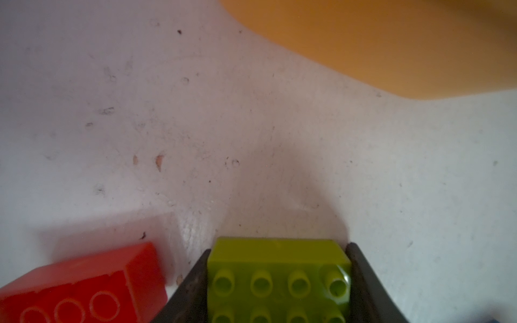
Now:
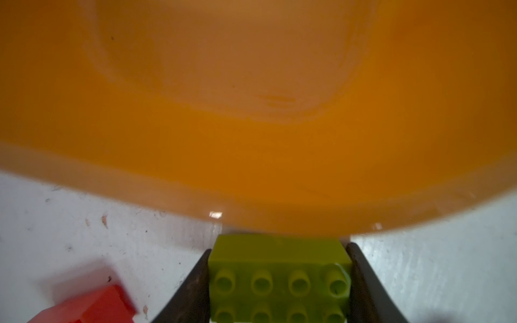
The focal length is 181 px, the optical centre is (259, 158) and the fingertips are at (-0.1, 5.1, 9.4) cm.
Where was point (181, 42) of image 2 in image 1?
out of view
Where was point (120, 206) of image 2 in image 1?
[186, 147]
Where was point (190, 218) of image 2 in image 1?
[267, 172]
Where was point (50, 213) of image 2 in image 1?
[87, 140]
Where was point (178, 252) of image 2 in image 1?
[241, 211]
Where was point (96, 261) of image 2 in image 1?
[131, 211]
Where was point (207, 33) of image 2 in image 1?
out of view
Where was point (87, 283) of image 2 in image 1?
[110, 238]
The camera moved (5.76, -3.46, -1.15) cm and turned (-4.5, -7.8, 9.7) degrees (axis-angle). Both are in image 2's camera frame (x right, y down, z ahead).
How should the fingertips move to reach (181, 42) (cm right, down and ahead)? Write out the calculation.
In image 1: out of view, so can't triangulate
Depth by eye ≈ 8.6 cm
Right of the camera ≈ -3.7 cm
Down from the camera ≈ -5.1 cm
From the fingertips = (right, down, depth) − fingertips = (-3.7, -5.1, 8.6) − (-0.1, 5.1, 9.4) = (-3.6, -10.2, -0.8) cm
Between the fingers? no
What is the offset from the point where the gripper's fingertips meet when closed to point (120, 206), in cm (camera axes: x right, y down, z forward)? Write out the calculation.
In image 1: (186, 147)
Lens distortion: small
With the camera's turn undone = (186, 147) rotated by (4.5, 7.8, -9.7) degrees = (211, 143)
Disparity in x = 211 − 120 = 91 px
Pixels from centre = 211 − 259 = -48 px
Depth = (focal length × move right − pixels from centre × move ahead) / disparity = (181 × 5.76 − (-48) × (-1.15)) / 91 = (1042.56 − 55.2) / 91 = 987.36 / 91 = 10.9 cm
Right of the camera ≈ -8.4 cm
Down from the camera ≈ 2.7 cm
From the fingertips = (right, down, depth) − fingertips = (-8.4, 2.7, 10.9) − (-0.1, 5.1, 9.4) = (-8.3, -2.4, 1.5) cm
Between the fingers? no
